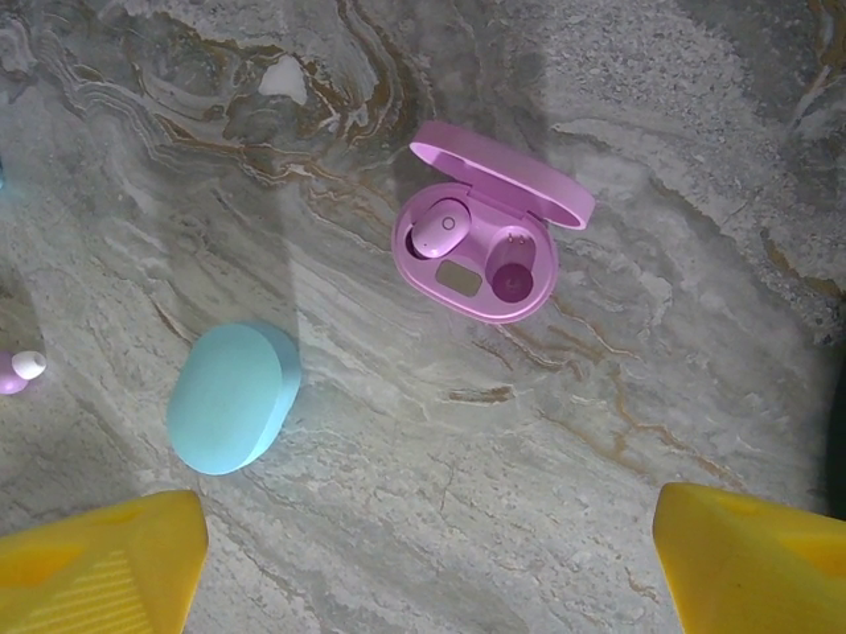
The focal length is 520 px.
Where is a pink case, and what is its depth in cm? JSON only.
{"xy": [497, 276], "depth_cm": 18.0}
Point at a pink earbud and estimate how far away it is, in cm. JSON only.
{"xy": [442, 227], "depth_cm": 17.1}
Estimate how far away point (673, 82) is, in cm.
18.0
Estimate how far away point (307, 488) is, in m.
0.211
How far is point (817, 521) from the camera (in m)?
0.074
